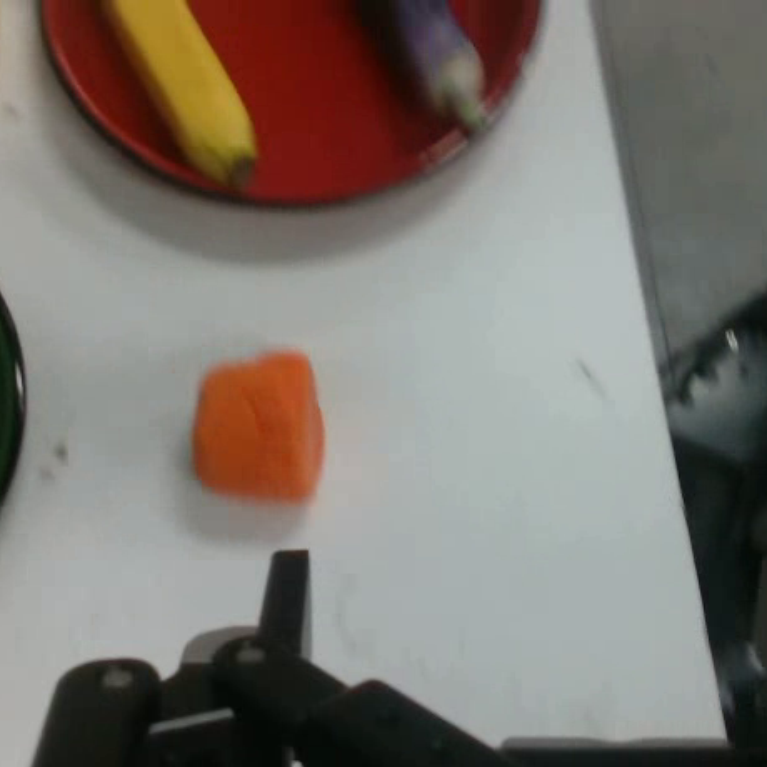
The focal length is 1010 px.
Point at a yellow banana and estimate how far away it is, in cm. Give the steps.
Location: (174, 59)
Opposite edges: (157, 102), (222, 66)
Span in the image = √((222 − 157)² + (102 − 66)²) = 74 px
Real span ≈ 3.3 cm
Distance = focal length × real span / span in the image = 1010 × 3.3 / 74 = 45.0 cm
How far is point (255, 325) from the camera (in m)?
0.46
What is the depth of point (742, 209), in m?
1.07
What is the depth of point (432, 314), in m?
0.46
